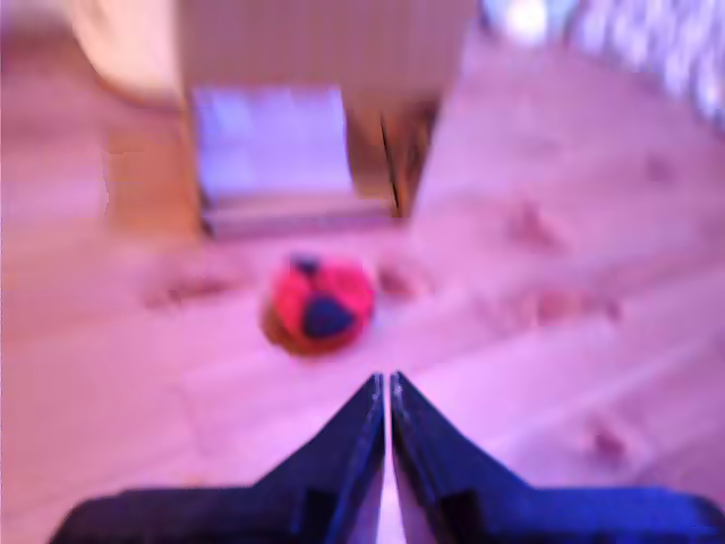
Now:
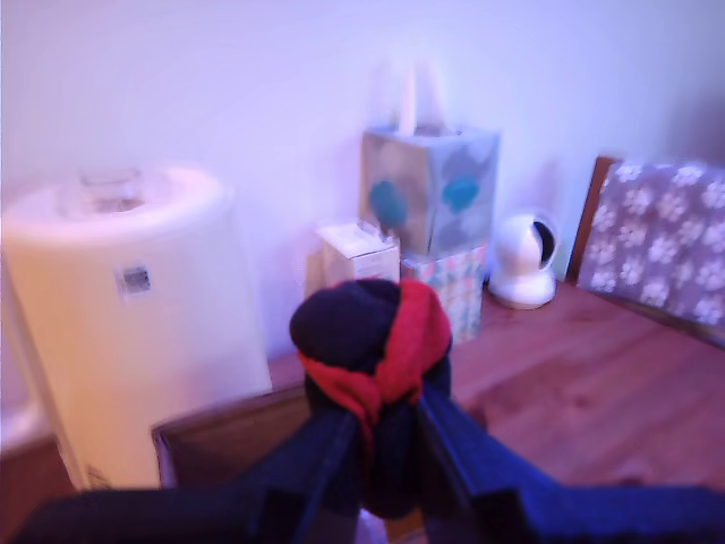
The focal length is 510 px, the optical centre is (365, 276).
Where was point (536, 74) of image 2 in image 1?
out of view
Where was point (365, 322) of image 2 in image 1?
moved
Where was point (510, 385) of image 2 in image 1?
[479, 79]
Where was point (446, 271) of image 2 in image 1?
out of view
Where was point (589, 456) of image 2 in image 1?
[529, 131]
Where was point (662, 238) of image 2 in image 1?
out of view
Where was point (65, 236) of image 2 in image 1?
out of view
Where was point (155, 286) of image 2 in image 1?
out of view
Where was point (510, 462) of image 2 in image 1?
on the gripper
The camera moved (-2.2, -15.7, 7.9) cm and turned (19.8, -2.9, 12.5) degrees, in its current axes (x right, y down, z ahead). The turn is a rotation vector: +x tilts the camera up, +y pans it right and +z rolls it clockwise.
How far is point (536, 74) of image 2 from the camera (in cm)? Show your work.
Match in image 1: out of view, so can't triangulate
Depth by eye: about 63.6 cm
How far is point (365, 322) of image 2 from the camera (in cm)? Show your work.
Match in image 1: it moved, so can't triangulate
Depth by eye: about 11.5 cm
